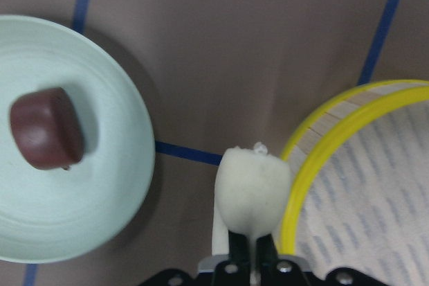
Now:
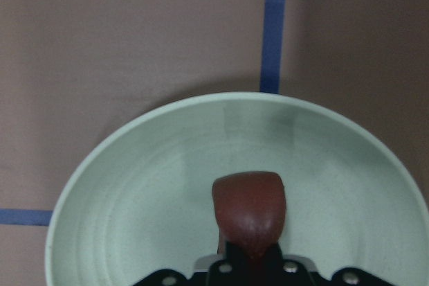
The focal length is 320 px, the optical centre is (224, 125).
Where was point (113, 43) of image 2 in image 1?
out of view
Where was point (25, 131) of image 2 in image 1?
out of view
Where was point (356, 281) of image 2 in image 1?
on the gripper
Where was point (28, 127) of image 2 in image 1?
out of view
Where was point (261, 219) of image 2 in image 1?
moved
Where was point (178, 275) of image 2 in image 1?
on the gripper
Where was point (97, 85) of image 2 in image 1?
out of view
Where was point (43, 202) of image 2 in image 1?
out of view
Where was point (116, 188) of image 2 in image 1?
out of view
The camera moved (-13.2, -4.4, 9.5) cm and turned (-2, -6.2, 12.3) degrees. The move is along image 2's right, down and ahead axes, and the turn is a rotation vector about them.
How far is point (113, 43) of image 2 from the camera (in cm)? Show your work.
Match in image 1: out of view, so can't triangulate
Estimated depth ≈ 16.5 cm
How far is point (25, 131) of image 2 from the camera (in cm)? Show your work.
Match in image 1: out of view, so can't triangulate
Estimated depth ≈ 17.5 cm
